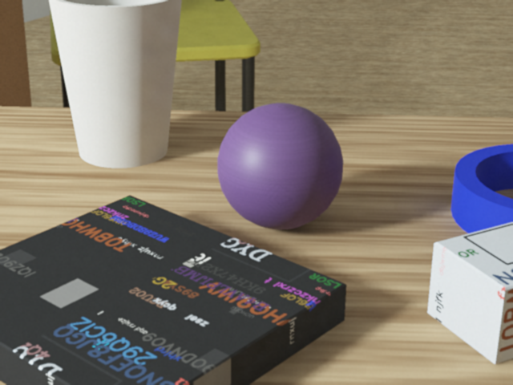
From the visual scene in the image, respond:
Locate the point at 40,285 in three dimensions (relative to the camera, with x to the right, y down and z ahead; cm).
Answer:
(-9.5, 4.1, 43.5)

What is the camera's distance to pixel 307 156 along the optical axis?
19.46 inches

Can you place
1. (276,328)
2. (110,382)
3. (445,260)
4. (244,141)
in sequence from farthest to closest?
(244,141), (445,260), (276,328), (110,382)

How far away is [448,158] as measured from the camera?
24.57 inches

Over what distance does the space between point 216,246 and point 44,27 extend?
359.0cm

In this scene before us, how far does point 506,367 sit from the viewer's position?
1.367 feet

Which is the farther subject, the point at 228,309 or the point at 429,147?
the point at 429,147

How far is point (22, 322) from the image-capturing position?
408 millimetres

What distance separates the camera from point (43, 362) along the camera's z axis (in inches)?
15.01

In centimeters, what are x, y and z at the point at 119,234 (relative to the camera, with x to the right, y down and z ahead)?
(-6.6, 2.0, 48.0)

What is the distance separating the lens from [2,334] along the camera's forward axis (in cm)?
39.9

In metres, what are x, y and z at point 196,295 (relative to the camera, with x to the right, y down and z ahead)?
(-0.026, 0.045, 0.428)

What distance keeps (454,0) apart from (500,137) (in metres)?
3.869

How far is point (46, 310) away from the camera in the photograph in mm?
416

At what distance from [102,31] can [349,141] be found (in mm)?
182

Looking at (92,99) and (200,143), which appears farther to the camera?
(200,143)

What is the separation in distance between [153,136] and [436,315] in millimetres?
230

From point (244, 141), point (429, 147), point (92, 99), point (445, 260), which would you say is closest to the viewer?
point (445, 260)

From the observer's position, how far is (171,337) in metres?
0.399

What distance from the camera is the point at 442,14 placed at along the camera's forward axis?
4154 millimetres

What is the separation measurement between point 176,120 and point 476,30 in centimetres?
343.1

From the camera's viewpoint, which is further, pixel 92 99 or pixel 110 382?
pixel 92 99

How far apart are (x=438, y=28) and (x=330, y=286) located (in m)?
3.644
